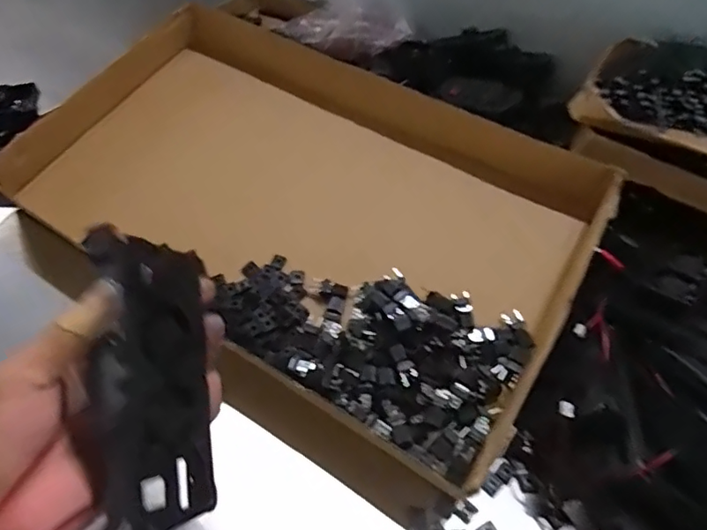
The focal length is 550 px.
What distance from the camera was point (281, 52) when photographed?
0.680m

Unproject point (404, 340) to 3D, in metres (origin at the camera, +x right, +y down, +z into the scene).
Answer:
(0.038, 0.059, 0.442)

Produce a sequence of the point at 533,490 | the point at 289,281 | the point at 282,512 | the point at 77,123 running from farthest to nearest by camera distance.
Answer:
1. the point at 77,123
2. the point at 289,281
3. the point at 533,490
4. the point at 282,512

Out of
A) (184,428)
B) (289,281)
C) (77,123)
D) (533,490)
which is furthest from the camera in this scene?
(77,123)

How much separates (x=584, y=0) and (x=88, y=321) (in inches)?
35.06

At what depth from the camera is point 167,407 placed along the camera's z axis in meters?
0.272

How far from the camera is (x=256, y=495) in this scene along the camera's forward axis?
1.274 feet

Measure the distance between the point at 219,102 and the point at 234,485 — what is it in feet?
1.278

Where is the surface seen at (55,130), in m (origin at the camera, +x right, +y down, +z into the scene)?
(-0.312, -0.141, 0.536)

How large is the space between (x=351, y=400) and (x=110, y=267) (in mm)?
217

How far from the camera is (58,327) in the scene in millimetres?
241

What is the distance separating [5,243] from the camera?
52.0 cm

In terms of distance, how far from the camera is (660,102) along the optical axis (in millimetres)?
556

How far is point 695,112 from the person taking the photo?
0.555 metres

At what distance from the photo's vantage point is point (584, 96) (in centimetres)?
57.5

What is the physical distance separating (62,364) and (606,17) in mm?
924

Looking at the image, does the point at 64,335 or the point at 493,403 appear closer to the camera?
the point at 64,335

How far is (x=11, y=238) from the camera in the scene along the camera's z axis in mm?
524

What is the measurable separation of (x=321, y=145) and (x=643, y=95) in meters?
0.316

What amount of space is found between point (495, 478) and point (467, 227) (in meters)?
0.245

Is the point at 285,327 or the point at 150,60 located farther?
the point at 150,60

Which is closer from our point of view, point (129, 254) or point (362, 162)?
point (129, 254)

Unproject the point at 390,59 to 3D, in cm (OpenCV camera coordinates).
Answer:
(4.9, -28.8, 76.2)
